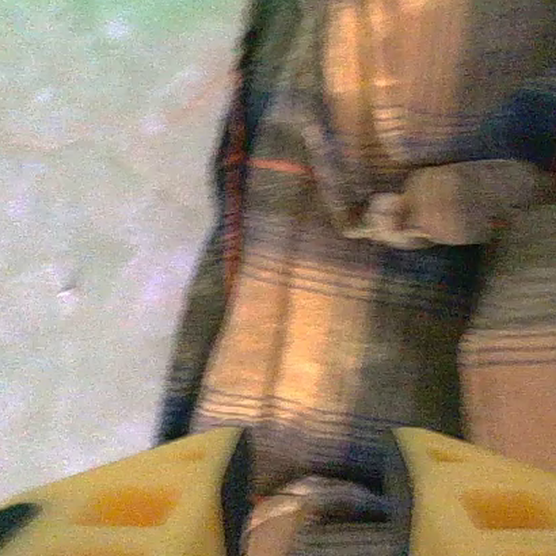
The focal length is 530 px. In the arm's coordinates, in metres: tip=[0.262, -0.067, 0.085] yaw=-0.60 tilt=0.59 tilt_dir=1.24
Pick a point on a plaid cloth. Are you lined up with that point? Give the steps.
Plaid cloth: at (407, 52)
Going straight down, the gripper lands at: (355, 368)
Offset right in the image ~ 0.015 m
Offset up in the image ~ 0.086 m
Image right, in the arm's axes = (cos(yaw), sin(yaw)) = (cos(-0.60), sin(-0.60)) = (0.825, -0.565)
Image up, in the arm's axes = (-sin(yaw), cos(yaw)) = (0.565, 0.825)
Move = offset right * image right + offset up * image up = 0.015 * (0.825, -0.565) + 0.086 * (0.565, 0.825) = (0.061, 0.062) m
Target = tip + move = (0.262, -0.067) + (0.061, 0.062) = (0.323, -0.005) m
Length of the move = sqrt(0.061**2 + 0.062**2) = 0.087 m
Lined up (within 0.02 m)? 0.087 >= 0.02, so no
